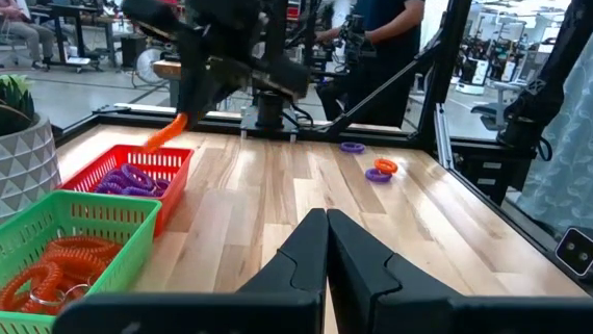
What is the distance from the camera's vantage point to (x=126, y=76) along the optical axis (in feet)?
13.668

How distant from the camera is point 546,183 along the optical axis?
8.266ft

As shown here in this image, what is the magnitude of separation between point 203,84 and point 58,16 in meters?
4.582

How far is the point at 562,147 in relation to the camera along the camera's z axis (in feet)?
7.866

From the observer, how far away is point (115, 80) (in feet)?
12.840

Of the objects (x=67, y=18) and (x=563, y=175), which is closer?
(x=563, y=175)

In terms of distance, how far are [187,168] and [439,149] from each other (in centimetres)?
53.1

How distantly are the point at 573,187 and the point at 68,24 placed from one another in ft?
17.116

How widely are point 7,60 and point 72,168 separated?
423.5 cm

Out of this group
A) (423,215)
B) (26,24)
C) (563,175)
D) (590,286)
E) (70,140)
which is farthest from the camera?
(26,24)

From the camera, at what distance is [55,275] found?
0.272 meters

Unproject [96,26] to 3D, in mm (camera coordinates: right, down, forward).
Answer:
(-2383, -1672, 4010)

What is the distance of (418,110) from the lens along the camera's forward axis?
850mm

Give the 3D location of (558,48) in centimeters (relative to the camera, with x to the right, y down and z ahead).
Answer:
(55.4, -25.1, 69.9)

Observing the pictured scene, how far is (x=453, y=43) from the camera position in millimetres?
703

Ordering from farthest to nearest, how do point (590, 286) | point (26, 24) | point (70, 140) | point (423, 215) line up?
point (26, 24) → point (70, 140) → point (423, 215) → point (590, 286)

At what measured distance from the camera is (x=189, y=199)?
47.1cm

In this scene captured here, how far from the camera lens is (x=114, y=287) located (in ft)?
0.896

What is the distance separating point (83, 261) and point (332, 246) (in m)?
0.284

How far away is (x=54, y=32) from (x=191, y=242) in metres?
4.672

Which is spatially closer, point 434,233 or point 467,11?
point 434,233

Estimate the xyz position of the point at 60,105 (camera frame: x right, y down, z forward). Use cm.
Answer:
(-199.4, -51.9, 285.1)
